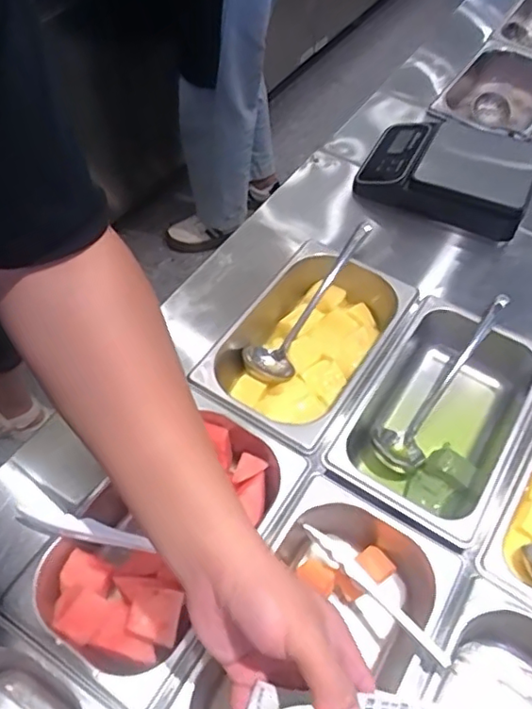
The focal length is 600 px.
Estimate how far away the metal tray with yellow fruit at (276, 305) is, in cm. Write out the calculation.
Edges: (355, 260), (247, 420)
Physical span ≈ 21.8 cm
Apparent span = sqrt((355 - 247)^2 + (420 - 260)^2) = 193 px
Distance from the camera = focal length * physical span / apparent span = 600 * 21.8 / 193 = 67.8 cm
